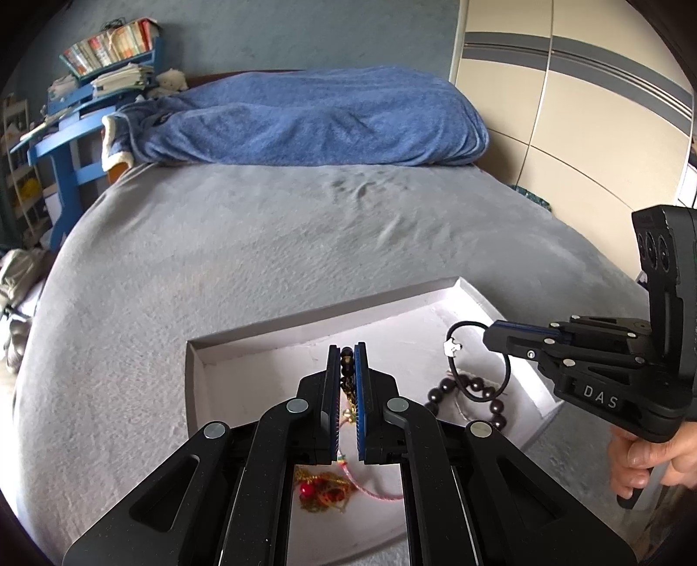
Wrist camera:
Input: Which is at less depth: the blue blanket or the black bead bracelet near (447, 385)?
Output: the black bead bracelet
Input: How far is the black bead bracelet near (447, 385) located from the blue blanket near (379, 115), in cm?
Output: 91.4 cm
